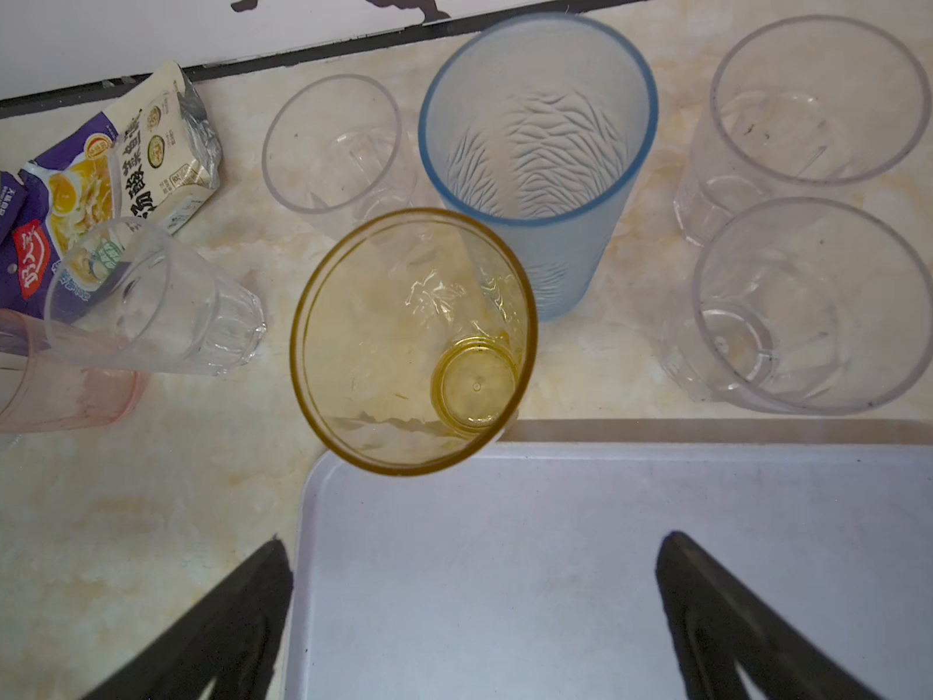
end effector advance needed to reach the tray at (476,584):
80 millimeters
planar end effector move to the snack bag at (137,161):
left by 273 millimeters, up by 59 millimeters
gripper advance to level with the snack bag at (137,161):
289 millimeters
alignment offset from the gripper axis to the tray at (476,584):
right by 3 millimeters, down by 138 millimeters
